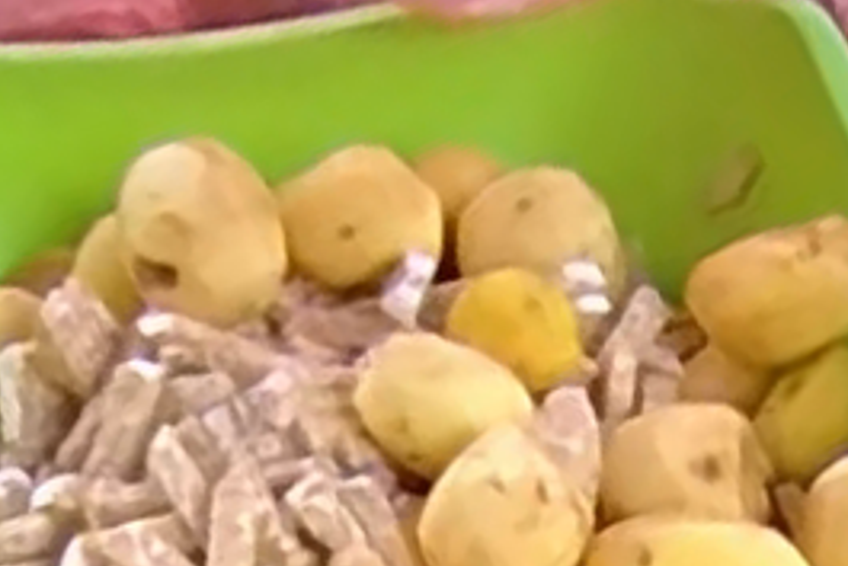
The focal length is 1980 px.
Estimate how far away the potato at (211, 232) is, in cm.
44.9
